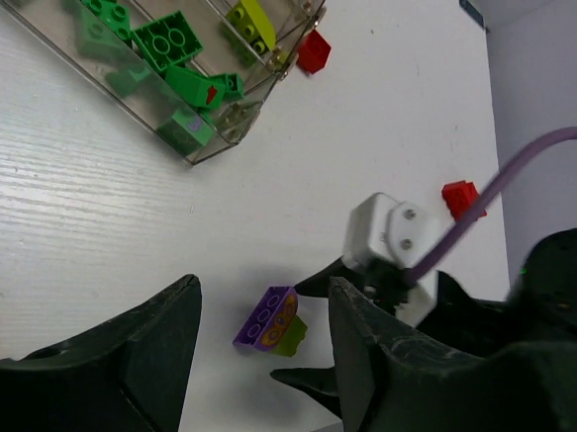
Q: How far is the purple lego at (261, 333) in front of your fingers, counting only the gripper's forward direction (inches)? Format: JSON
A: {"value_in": 2.3}
